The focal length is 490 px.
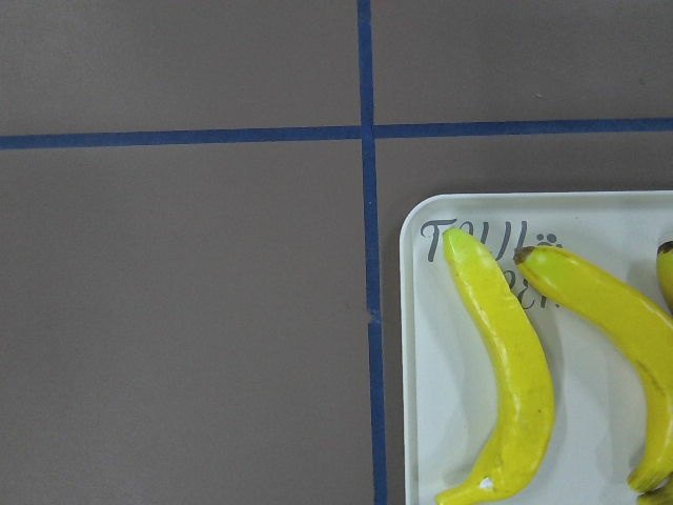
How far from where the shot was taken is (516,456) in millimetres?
334

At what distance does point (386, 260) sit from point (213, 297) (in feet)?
0.43

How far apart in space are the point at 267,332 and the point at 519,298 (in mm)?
190

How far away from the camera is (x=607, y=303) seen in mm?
330

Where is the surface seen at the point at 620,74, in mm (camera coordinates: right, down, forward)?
(212, -135, 363)

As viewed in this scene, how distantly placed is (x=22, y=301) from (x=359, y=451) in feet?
0.90

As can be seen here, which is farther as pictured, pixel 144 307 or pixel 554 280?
pixel 144 307

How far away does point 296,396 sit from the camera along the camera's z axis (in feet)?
1.19

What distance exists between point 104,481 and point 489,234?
1.112 ft

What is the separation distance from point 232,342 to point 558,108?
297 millimetres

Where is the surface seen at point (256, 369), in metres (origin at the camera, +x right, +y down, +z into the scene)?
(-0.060, 0.085, 0.362)

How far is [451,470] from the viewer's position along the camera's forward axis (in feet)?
1.19

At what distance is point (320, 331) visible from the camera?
0.36 meters

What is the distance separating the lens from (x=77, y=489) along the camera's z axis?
361 mm

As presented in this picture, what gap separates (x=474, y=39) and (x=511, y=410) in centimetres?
26.9

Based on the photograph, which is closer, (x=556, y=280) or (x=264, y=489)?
(x=556, y=280)

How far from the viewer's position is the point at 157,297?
361mm

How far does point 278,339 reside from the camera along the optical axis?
36.2cm

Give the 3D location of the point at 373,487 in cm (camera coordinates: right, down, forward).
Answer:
(2.7, 17.3, 36.3)

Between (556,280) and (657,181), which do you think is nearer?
(556,280)

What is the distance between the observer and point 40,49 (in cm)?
36.0
